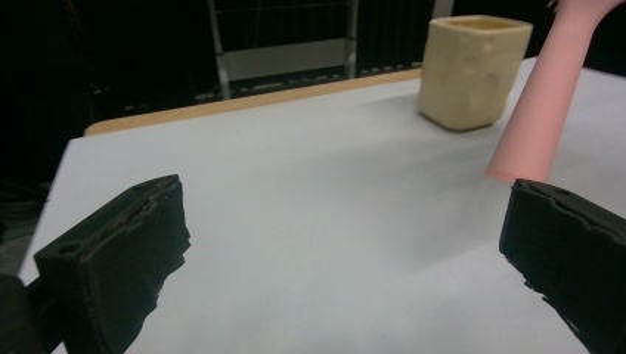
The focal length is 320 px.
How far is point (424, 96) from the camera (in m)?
0.39
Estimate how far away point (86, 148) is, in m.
0.36
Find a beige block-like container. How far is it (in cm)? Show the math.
Pixel: (477, 44)
Endpoints: (422, 63), (514, 80)
Size in the image = sqrt((514 - 422)^2 + (80 - 63)^2) = 94 px
Actual size: about 10.0 cm
Distance from the camera = focal length * actual size / size in the image = 320 * 10.0 / 94 = 34.0 cm
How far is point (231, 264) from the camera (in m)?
0.22
